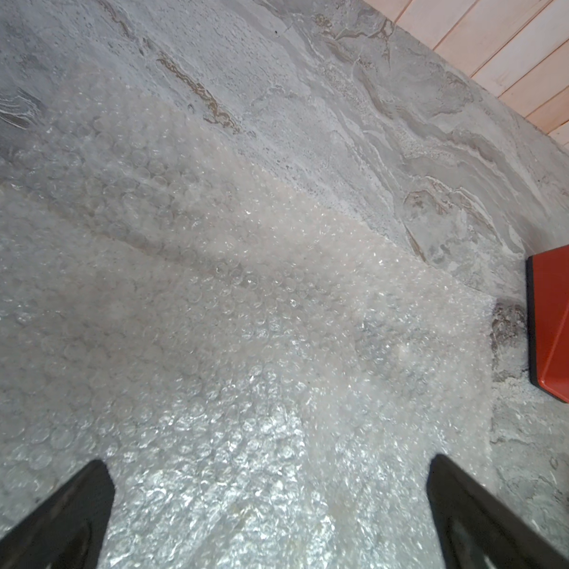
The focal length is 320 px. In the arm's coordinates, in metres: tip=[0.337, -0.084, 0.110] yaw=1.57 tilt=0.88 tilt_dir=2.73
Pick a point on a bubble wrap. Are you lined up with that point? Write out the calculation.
Bubble wrap: at (197, 316)
Spot straight below the gripper: (194, 440)
Gap right in the picture: about -0.003 m
Gap up in the picture: about 0.066 m
Picture right, in the arm's axes = (cos(yaw), sin(yaw)) = (cos(1.57), sin(1.57)) = (0.001, 1.000)
Picture up, in the arm's axes = (-sin(yaw), cos(yaw)) = (-1.000, 0.001)
Move = gap right * picture right + gap up * picture up = -0.003 * (0.001, 1.000) + 0.066 * (-1.000, 0.001) = (-0.066, -0.003) m
New position = tip + move = (0.337, -0.084) + (-0.066, -0.003) = (0.271, -0.087) m
Distance to move = sqrt((-0.066)^2 + (-0.003)^2) = 0.066 m
Lined up (within 0.02 m)? 0.066 >= 0.02, so no
